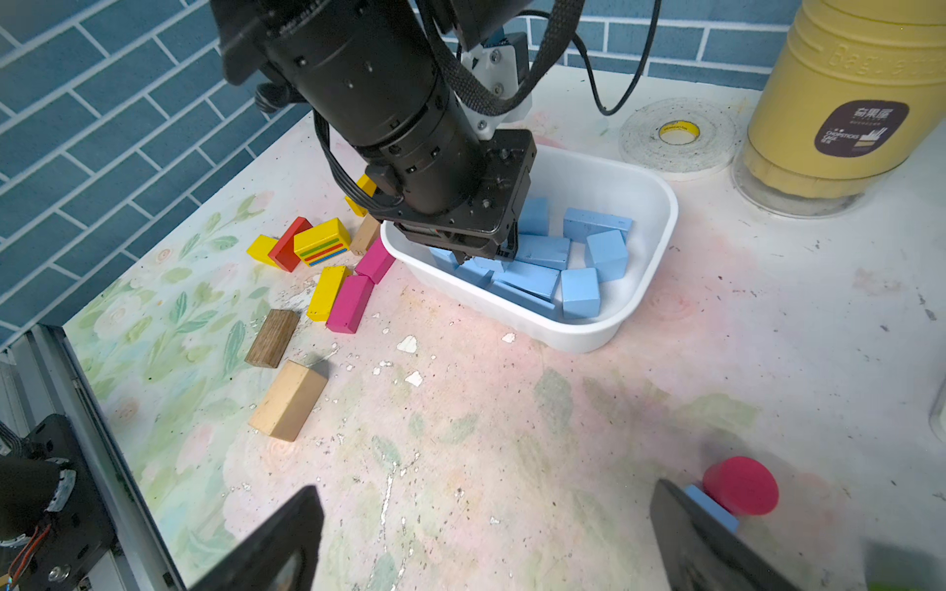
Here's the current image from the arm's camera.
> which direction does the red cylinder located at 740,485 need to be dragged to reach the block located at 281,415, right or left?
left
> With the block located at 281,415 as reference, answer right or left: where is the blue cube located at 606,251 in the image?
right
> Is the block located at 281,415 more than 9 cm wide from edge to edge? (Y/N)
N
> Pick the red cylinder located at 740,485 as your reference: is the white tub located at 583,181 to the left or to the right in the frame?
left
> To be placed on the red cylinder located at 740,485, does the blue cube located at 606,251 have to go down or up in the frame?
down
